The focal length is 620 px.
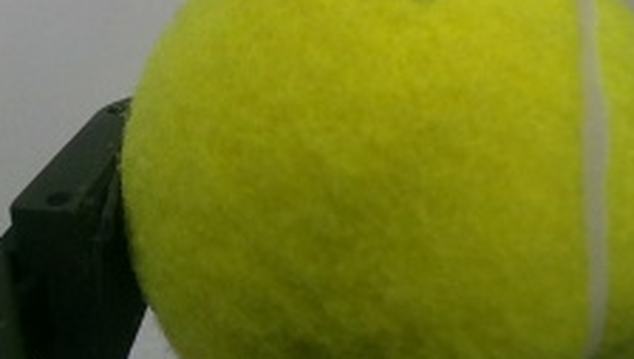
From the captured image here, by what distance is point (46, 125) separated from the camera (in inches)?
7.89

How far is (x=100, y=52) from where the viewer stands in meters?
0.213

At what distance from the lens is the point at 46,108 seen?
20.2cm

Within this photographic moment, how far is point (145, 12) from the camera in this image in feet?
0.729

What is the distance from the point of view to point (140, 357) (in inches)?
7.27
